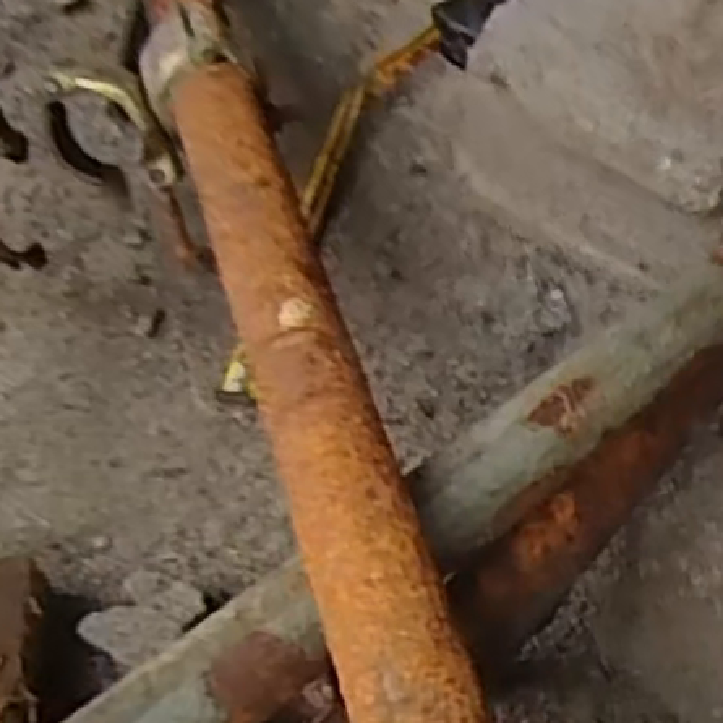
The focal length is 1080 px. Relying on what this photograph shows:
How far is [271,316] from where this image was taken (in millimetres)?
492

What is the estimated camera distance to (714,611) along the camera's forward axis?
0.560m

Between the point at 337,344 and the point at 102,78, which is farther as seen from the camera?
the point at 102,78

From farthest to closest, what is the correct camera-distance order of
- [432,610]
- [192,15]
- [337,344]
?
[192,15], [337,344], [432,610]

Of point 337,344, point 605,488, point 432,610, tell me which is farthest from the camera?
point 605,488

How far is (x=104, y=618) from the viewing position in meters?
0.564

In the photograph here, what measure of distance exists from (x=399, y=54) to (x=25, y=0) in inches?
11.24

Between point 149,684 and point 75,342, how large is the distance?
31.9 centimetres

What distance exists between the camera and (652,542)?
58.1 cm

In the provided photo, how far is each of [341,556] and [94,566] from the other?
25.3 cm

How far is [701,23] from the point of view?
648 mm

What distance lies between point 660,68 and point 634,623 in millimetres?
320

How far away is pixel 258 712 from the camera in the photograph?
43.0 centimetres

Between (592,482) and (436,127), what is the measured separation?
35.4 centimetres

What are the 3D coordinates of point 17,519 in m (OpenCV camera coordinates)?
(-0.190, 0.090, 0.628)

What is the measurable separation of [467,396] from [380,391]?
0.053 metres

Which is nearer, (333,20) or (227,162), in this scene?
(227,162)

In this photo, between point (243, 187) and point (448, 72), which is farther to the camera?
point (448, 72)

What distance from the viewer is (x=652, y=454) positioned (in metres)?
0.539

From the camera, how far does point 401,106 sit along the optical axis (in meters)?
0.797

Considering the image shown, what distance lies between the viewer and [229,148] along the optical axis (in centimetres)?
57.9

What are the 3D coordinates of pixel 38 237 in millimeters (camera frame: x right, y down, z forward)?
(-209, -78, 756)

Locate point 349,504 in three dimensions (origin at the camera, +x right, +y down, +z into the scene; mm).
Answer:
(-4, 55, 413)
